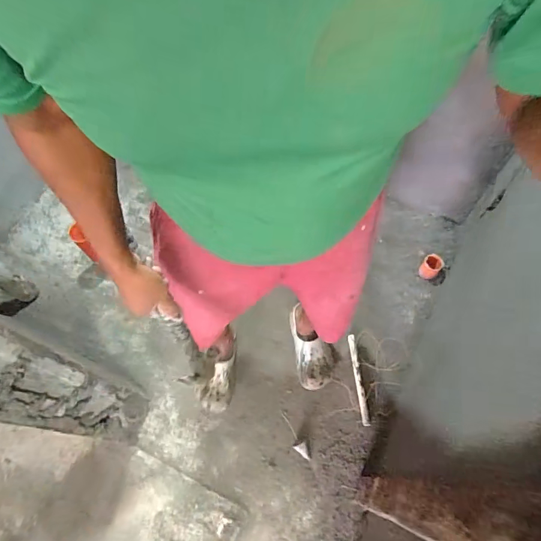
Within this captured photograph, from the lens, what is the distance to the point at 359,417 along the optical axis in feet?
4.044

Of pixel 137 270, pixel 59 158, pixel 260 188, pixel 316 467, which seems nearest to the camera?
pixel 260 188

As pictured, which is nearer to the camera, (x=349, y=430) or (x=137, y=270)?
(x=137, y=270)

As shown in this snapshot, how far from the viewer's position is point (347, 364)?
4.291 feet

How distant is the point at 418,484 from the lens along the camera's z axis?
2.125 ft

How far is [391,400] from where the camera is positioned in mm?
1262

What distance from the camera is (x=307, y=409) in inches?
50.08

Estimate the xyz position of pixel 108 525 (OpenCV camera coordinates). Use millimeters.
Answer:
(-475, 747, 1138)

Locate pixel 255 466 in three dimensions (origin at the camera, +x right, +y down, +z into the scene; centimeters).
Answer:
(-4.7, 60.2, 119.1)

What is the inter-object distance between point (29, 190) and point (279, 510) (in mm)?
1608

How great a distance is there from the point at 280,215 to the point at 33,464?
132.7 cm

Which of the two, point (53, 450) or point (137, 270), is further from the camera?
point (53, 450)

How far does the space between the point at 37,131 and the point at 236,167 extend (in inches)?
9.78

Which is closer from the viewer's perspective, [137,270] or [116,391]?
[137,270]

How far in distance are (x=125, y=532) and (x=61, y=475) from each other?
0.933ft

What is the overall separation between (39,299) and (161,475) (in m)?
0.804

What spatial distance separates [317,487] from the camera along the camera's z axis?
1.161 metres

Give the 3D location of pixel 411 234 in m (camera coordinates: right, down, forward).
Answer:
(0.578, -0.147, 1.594)

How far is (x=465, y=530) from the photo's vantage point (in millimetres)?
428

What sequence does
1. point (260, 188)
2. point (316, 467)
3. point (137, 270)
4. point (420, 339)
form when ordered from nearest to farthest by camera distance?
point (260, 188) < point (137, 270) < point (316, 467) < point (420, 339)

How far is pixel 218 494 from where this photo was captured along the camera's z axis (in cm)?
114.8

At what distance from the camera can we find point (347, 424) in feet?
4.039

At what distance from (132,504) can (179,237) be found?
944 millimetres
